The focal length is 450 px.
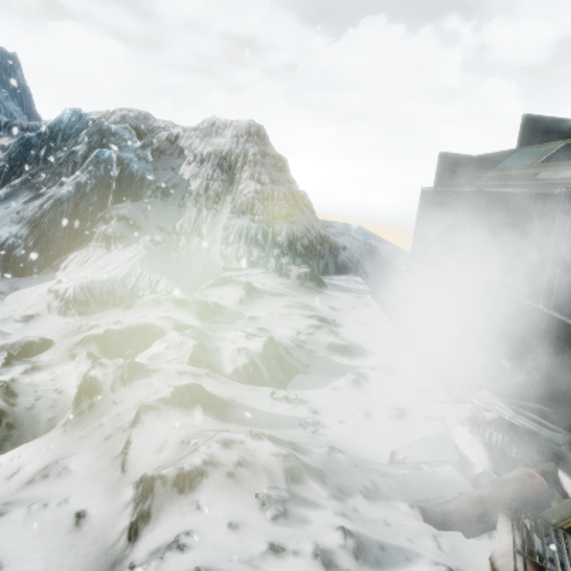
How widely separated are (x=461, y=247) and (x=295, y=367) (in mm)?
3898

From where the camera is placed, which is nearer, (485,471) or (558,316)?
(485,471)

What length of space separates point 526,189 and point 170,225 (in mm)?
10350

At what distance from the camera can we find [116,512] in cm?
366

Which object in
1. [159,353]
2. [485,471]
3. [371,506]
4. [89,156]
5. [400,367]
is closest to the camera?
[371,506]

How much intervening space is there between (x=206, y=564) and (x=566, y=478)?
10.7ft

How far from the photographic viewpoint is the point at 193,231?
14084 millimetres

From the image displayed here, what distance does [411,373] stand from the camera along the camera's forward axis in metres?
7.07

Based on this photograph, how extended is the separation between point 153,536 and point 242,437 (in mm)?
1019

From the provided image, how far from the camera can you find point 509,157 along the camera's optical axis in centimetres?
892

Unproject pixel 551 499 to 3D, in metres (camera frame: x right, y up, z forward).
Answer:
(2.25, -1.78, 4.26)

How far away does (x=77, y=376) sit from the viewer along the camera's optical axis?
19.7 ft

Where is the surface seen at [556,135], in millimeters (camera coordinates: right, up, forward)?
(6446, 3652, 10930)

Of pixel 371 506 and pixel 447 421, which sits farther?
pixel 447 421

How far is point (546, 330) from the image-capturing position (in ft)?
18.6

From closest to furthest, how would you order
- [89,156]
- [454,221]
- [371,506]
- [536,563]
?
[536,563] → [371,506] → [454,221] → [89,156]

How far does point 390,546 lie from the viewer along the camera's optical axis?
3.48 meters

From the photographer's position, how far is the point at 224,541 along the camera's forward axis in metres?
3.06

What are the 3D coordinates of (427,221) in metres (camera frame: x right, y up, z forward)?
(3.22, 1.52, 10.54)

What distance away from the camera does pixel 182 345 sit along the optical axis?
6.38 meters

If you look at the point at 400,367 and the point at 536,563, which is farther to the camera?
the point at 400,367

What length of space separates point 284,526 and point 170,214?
1237 cm

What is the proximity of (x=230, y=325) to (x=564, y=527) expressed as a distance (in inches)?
224
